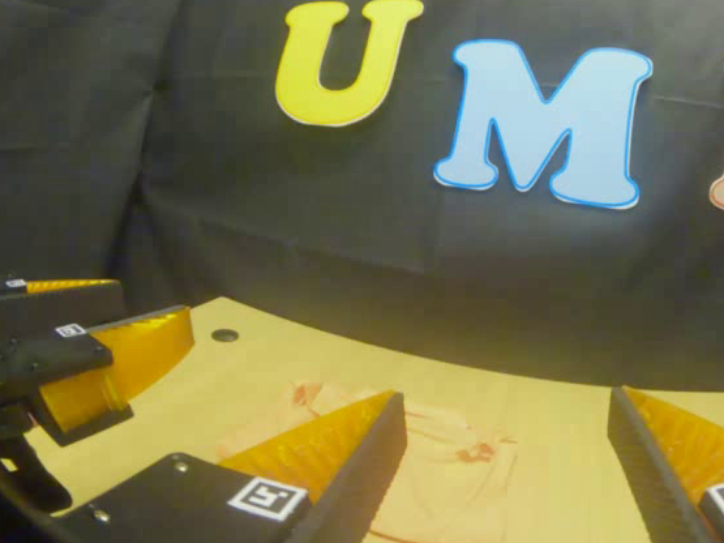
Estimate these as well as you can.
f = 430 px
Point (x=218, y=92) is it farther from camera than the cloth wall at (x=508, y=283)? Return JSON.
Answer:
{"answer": true}
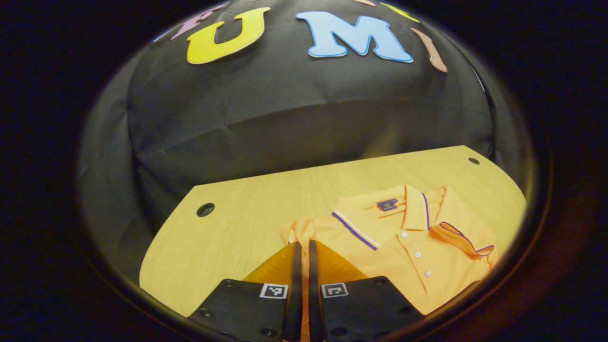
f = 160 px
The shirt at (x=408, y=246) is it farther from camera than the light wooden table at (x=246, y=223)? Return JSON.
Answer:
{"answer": false}
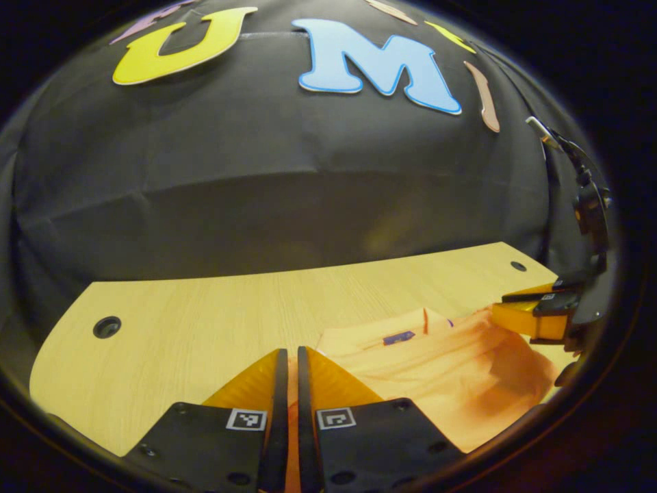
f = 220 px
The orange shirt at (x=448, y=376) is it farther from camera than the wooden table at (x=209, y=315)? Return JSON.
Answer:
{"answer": false}
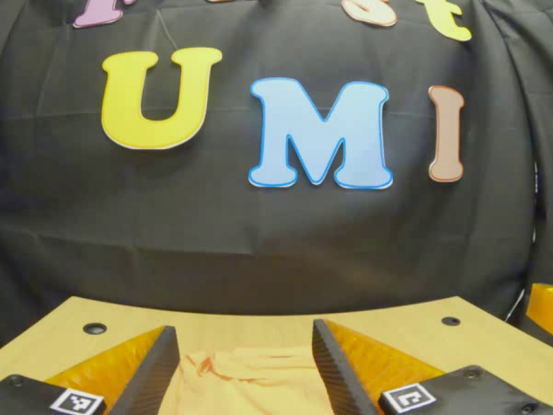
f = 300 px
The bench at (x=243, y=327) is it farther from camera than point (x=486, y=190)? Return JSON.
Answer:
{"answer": false}
